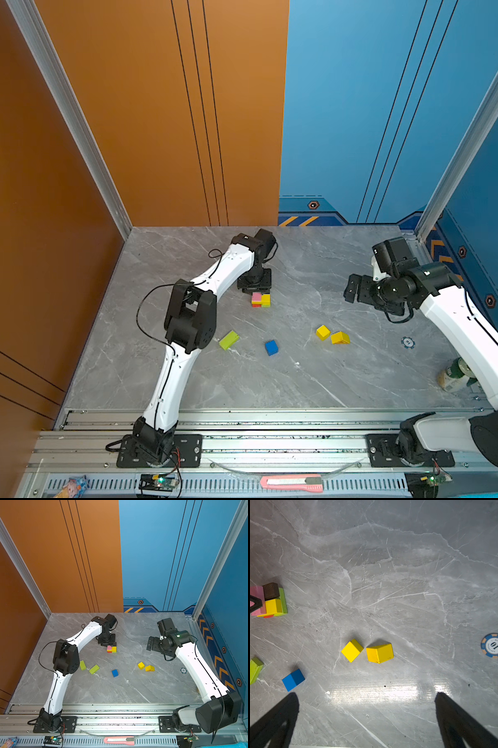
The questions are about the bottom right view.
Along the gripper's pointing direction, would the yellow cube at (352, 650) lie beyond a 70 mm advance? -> yes
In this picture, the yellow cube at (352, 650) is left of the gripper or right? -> The answer is left.
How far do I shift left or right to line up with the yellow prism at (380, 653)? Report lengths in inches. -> 1.2 in right, more or less.
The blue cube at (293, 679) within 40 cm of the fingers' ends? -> yes
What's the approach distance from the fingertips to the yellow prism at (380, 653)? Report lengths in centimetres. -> 15.3 cm.
